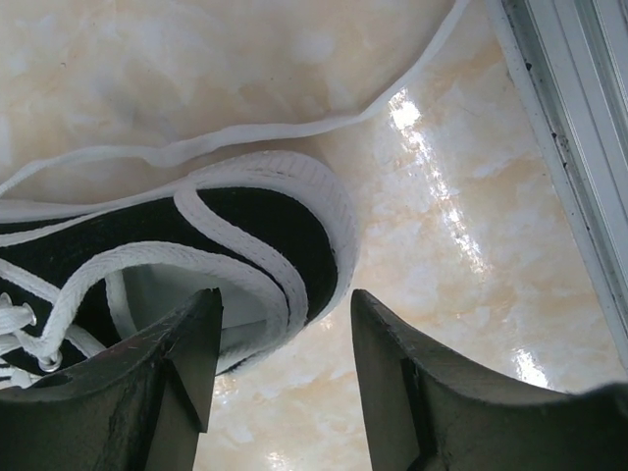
the shoe at column 23, row 282 sideways correction	89 mm to the left
